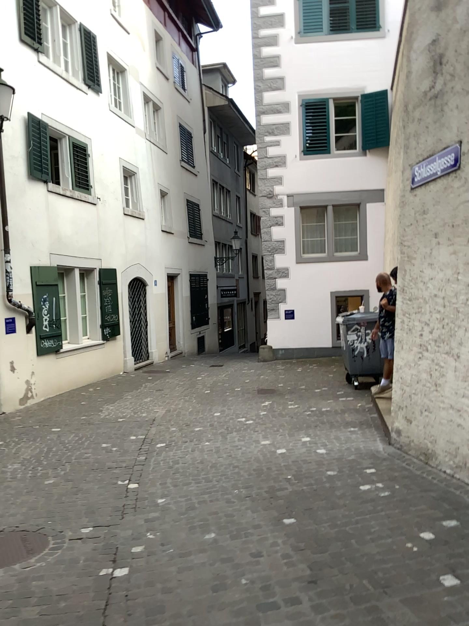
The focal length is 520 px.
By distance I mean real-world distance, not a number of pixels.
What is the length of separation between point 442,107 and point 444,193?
2.49 feet

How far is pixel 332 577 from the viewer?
282 cm

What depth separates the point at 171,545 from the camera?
135 inches

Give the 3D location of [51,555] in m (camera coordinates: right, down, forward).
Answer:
(-1.18, 1.60, 3.34)

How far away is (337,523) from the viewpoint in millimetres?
3570

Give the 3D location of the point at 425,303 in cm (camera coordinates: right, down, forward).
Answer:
(172, -3, 466)

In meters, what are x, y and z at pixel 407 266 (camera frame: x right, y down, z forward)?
(1.63, -0.37, 4.85)

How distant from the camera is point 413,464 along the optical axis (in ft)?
15.7

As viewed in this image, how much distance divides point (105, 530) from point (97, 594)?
0.93 meters

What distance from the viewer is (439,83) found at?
14.8ft

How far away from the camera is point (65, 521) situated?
3959 millimetres

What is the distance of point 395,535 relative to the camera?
331 cm

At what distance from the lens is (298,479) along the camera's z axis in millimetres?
4637

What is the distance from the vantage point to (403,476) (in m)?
4.48

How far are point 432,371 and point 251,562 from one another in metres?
2.37
